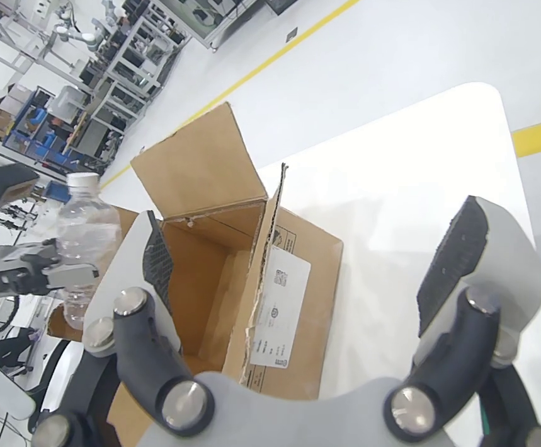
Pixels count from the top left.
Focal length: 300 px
1. Along the viewing direction, how far away is the bottle at pixel (80, 233)?
361 mm.
2. the depth at the spot at pixel (79, 161)?
5502 mm.
3. Looking at this photo, what's the depth of the spot at pixel (458, 9)?
1184 mm.
4. In this picture, how far from the camera is the box at pixel (286, 270)?
371 mm.
5. Estimate the true distance between the spot at pixel (186, 234) and the spot at pixel (79, 161).
5935 mm.
6. How much depth separates the spot at pixel (237, 84) from the spot at pixel (32, 71)?
2768 mm.
